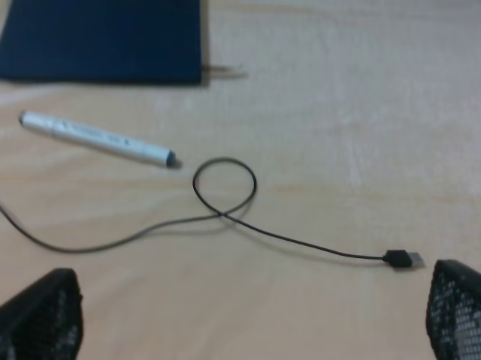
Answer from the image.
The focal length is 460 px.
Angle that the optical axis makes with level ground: 56 degrees
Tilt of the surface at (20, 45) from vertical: 89 degrees
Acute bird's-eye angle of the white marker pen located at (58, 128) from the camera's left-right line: 16 degrees
